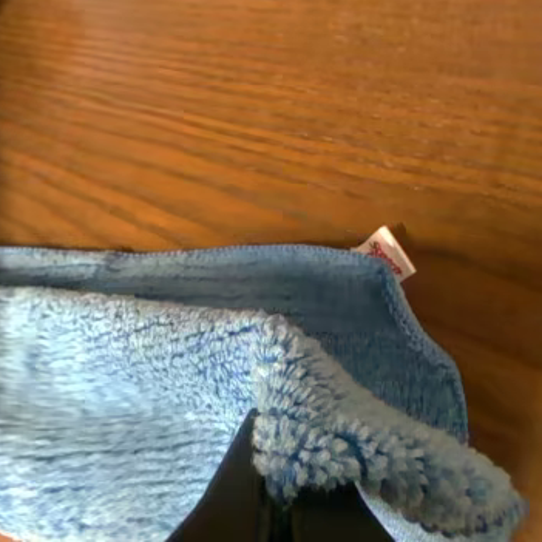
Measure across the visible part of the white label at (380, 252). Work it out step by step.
True size ≈ 2.0 cm
Endpoints: (369, 238), (401, 279)
Size in the image = √((401 - 369)² + (279 - 238)²) = 52 px
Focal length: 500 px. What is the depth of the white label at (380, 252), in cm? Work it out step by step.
Distance from the camera = focal length · true size / size in the image = 500 · 2.0 / 52 = 19.2 cm
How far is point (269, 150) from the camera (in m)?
0.218
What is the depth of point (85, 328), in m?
0.181
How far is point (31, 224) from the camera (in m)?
0.249
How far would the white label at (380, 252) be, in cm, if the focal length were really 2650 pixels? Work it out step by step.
Distance from the camera = focal length · true size / size in the image = 2650 · 2.0 / 52 = 101.9 cm
